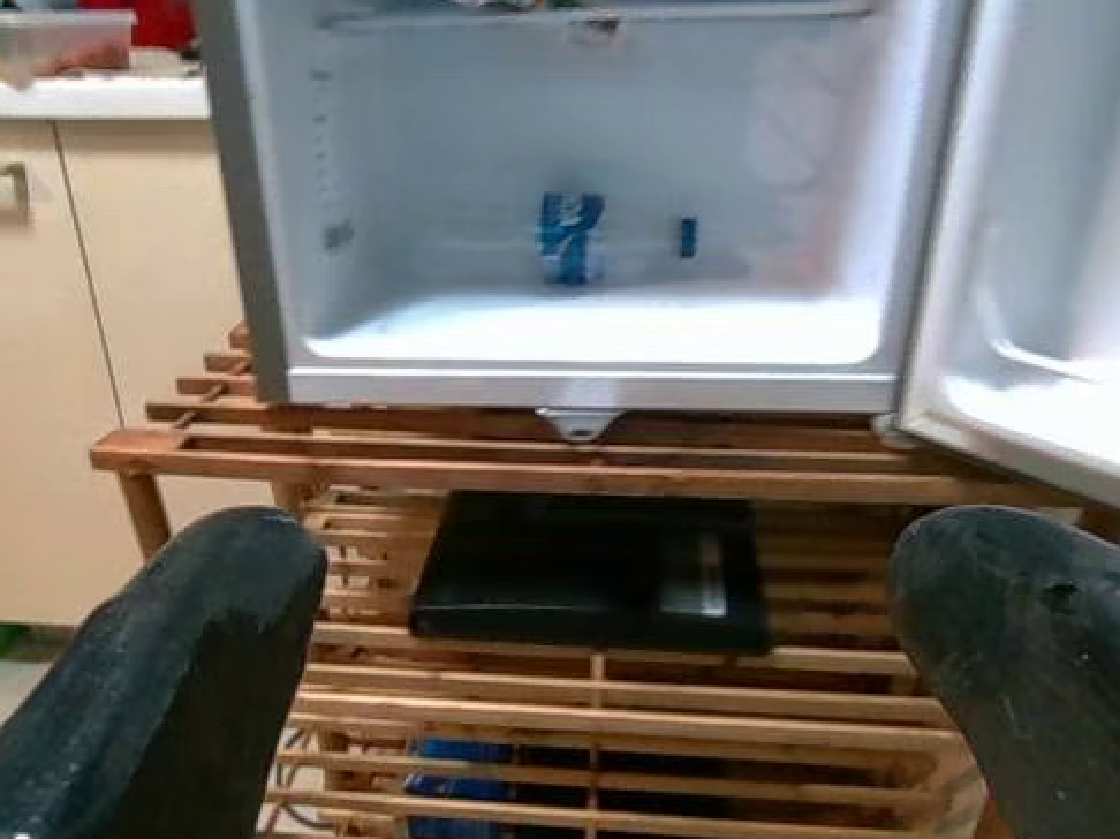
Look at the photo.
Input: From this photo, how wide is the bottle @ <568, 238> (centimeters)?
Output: I'd say 4cm.
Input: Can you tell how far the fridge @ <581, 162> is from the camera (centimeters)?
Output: Estimated at 70cm.
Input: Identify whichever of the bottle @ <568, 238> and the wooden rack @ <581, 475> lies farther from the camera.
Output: The farther one is the bottle.
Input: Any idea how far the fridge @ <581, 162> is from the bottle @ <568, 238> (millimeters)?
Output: Roughly 65mm.
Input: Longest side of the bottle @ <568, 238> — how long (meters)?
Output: I make the bottle @ <568, 238> about 0.07m.
